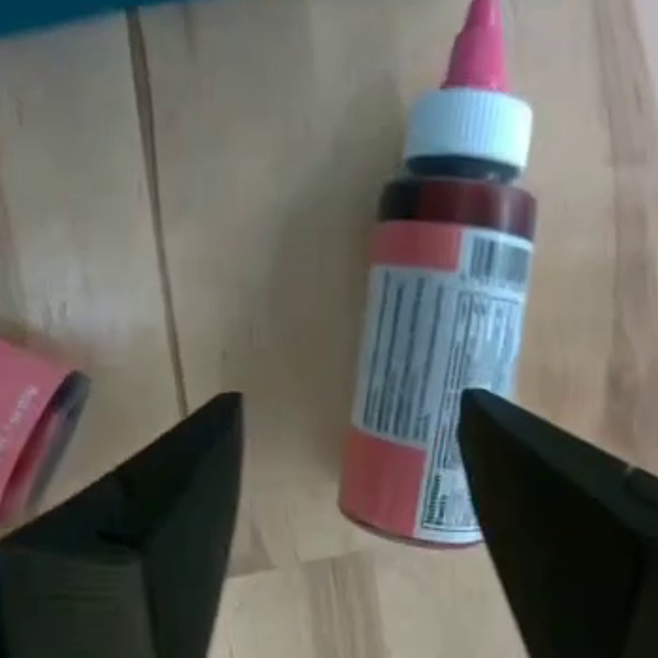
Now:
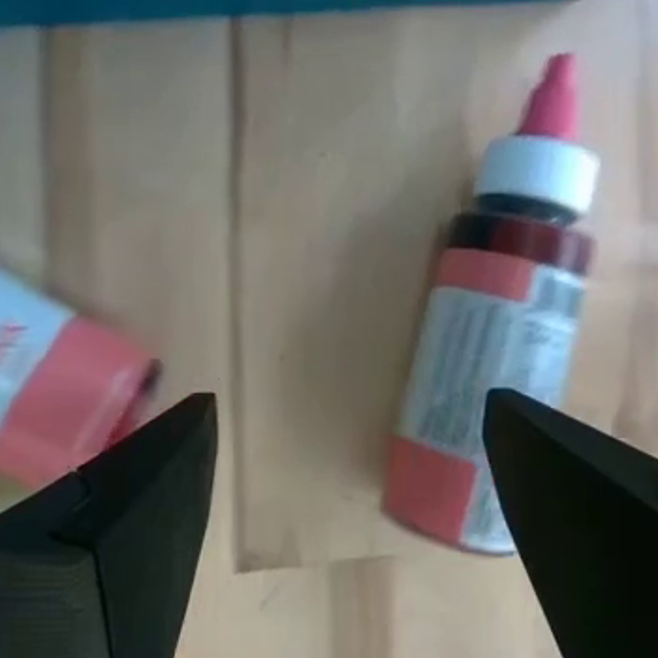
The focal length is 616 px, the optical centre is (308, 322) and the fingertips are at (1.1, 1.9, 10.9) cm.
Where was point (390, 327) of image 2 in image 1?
[337, 311]
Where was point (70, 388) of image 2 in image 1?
out of view
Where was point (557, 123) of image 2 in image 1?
[485, 70]
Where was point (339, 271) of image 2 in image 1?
[273, 259]
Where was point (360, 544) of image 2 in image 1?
[333, 542]
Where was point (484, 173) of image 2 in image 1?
[410, 135]
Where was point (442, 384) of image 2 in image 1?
[379, 367]
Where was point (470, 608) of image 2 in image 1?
[455, 606]
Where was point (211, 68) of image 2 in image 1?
[115, 67]
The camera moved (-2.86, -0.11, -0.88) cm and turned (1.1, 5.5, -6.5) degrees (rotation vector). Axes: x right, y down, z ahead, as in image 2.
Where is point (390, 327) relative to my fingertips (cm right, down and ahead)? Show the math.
Same point in image 1: (337, 311)
Lens distortion: small
Corrected for the turn = (337, 311) rotated by (-1.1, -5.5, 6.5) degrees = (278, 323)
Parallax in x = 278 - 390 = -112 px
Pixels from centre = 278 - 308 = -30 px
Depth = (focal length * move right - pixels from centre * move ahead) / parallax = (616 * (-2.86) - (-30) * (-0.88)) / (-112) = (-1761.76 - 26.4) / (-112) = -1788.16 / (-112) = 16.0 cm
Right of the camera = (x - centre x) * depth / focal length = (390 - 308) * 16.0 / 616 = 2.1 cm
Down from the camera = (y - centre y) * depth / focal length = (327 - 322) * 16.0 / 616 = 0.1 cm
From the fingertips = (right, down, depth) - fingertips = (2.1, 0.1, 16.0) - (1.1, 1.9, 10.9) = (1.0, -1.8, 5.1) cm
Between the fingers? no
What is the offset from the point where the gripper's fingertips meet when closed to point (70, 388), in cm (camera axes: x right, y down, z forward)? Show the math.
Same point in image 1: out of view, so can't triangulate
Estimated depth ~ 11.2 cm
Right of the camera = (x - centre x) * depth / focal length = (70 - 308) * 11.2 / 616 = -4.3 cm
Down from the camera = (y - centre y) * depth / focal length = (388 - 322) * 11.2 / 616 = 1.2 cm
From the fingertips = (right, down, depth) - fingertips = (-4.3, 1.2, 11.2) - (1.1, 1.9, 10.9) = (-5.4, -0.7, 0.3) cm
Between the fingers? no
